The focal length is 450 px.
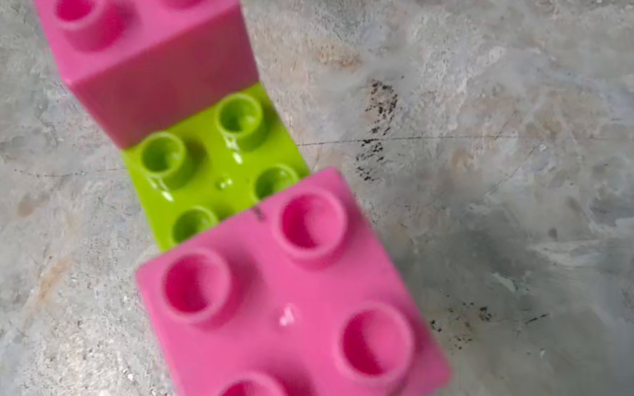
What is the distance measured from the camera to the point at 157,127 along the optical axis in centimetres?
8.9

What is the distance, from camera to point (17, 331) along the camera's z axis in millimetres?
204

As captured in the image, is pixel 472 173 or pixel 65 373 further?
pixel 472 173

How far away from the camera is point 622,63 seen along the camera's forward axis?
0.249 metres

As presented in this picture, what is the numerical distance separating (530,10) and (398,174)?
12.3 centimetres

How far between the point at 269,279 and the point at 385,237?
161 mm

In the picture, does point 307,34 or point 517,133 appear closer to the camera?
point 517,133

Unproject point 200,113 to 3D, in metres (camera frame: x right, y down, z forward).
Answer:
(-0.023, -0.015, 0.092)

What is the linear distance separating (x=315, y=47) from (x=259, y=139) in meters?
0.190

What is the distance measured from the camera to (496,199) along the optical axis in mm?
220

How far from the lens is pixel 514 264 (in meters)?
0.206

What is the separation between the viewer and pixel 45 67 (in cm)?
26.9

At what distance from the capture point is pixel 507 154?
23.0cm

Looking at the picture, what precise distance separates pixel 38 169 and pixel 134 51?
0.665 ft

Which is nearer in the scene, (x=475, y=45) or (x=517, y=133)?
(x=517, y=133)

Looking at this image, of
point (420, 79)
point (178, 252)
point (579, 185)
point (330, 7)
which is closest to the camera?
point (178, 252)

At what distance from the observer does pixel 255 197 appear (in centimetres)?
8.1

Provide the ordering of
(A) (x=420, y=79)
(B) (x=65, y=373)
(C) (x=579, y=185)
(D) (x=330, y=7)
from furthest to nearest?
(D) (x=330, y=7) > (A) (x=420, y=79) > (C) (x=579, y=185) > (B) (x=65, y=373)

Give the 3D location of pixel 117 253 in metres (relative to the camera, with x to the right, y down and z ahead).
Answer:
(-0.097, 0.026, 0.218)

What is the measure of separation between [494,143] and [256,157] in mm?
178

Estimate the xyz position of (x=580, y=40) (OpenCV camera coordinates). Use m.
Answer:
(0.143, -0.078, 0.257)

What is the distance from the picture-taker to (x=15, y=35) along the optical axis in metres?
0.280
